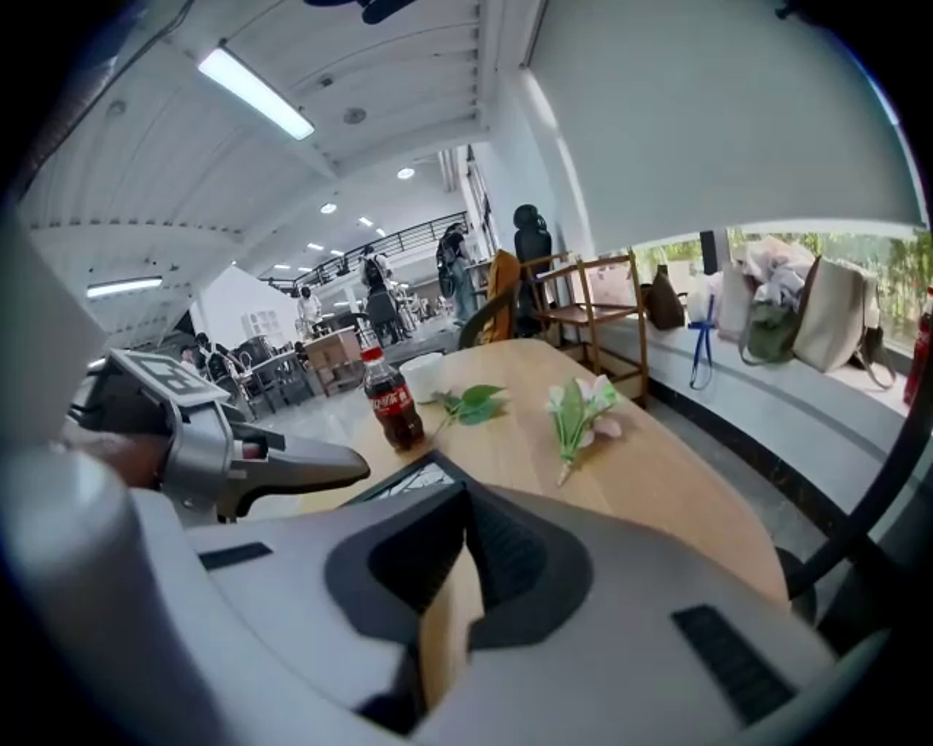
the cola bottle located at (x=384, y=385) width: 5.3 cm
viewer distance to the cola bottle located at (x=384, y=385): 28.8 cm
